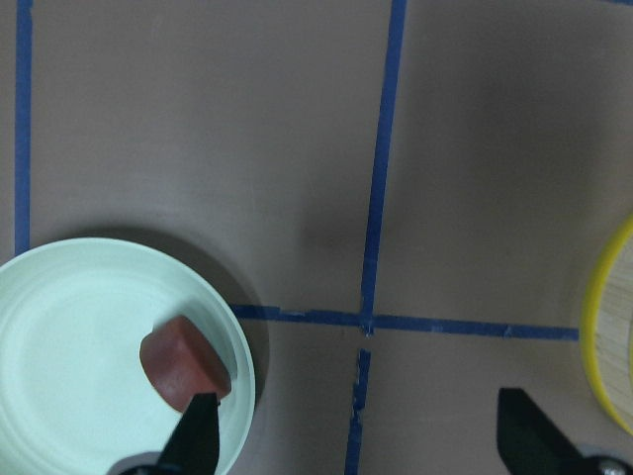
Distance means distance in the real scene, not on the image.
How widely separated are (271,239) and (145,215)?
87 mm

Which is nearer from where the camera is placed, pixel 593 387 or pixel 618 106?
pixel 618 106

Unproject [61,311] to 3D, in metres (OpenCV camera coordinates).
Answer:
(-0.176, 0.049, 0.314)

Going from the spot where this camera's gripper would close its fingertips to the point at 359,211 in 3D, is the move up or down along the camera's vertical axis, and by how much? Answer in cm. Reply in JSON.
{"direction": "up", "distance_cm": 7.7}

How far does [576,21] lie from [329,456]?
0.358 m

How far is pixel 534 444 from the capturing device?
0.121 metres

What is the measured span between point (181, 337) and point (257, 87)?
0.172 meters

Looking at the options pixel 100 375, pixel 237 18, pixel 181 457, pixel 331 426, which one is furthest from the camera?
pixel 331 426

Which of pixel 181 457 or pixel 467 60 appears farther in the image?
pixel 467 60

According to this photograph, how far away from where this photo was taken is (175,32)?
0.984ft

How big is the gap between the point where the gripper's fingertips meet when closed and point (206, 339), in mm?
175

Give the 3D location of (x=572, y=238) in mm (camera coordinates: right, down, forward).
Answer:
(185, 0, 335)

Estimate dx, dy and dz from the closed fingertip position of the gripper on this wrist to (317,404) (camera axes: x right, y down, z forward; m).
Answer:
(-0.013, 0.065, 0.179)

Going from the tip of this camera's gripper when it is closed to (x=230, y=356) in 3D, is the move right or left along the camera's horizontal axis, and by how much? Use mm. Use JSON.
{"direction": "left", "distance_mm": 74}

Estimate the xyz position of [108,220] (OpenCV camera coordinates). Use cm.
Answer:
(-14.4, -1.3, 31.3)

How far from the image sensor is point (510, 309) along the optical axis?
1.114 feet

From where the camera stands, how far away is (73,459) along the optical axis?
326 millimetres

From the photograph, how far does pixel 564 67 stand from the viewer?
318 mm

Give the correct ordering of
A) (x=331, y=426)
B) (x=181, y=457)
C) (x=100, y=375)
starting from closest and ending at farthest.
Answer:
1. (x=181, y=457)
2. (x=100, y=375)
3. (x=331, y=426)

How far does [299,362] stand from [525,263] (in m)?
0.181

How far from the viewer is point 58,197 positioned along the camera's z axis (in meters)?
0.309

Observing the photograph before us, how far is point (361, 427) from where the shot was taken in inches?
13.55

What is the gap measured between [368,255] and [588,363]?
0.187 metres

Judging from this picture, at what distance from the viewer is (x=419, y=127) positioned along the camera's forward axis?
0.318 m

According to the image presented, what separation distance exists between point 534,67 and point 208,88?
0.224 m

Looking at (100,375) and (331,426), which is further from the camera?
(331,426)

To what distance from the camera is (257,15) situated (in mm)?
302
